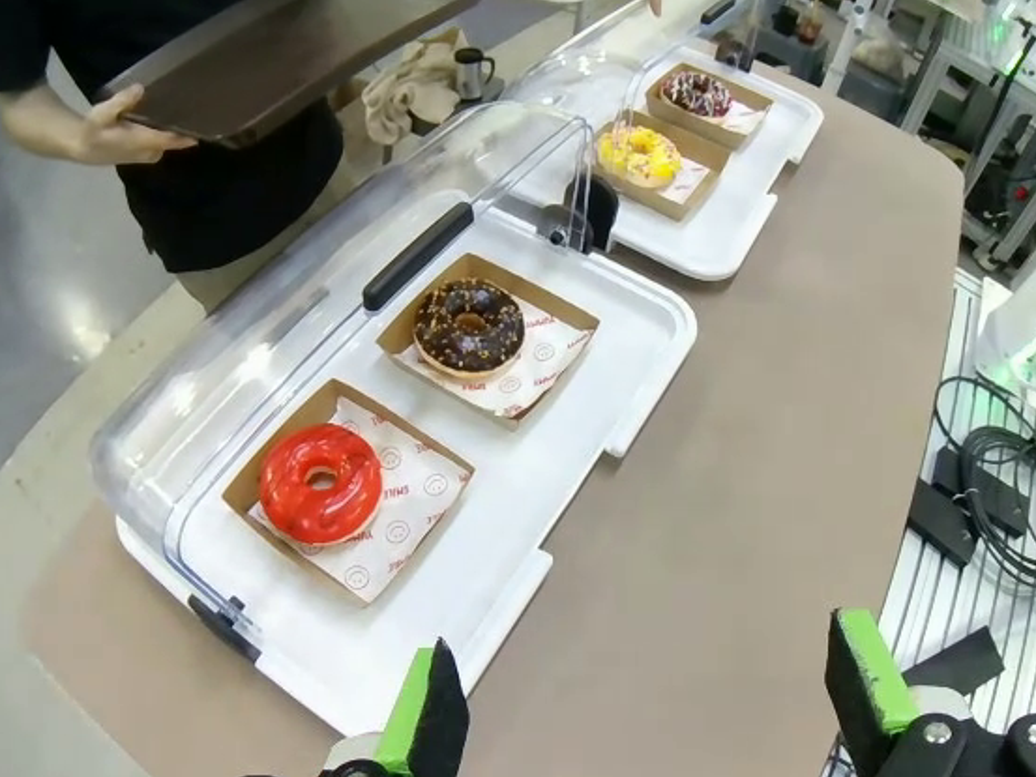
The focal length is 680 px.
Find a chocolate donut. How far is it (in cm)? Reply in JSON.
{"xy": [467, 332], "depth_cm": 54.6}
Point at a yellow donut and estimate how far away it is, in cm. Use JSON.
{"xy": [639, 154], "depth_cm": 70.5}
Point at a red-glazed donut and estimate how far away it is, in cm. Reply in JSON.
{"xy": [310, 513], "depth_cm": 44.2}
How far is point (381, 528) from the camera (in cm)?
48.0
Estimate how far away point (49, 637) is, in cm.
39.7
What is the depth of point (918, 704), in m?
0.098
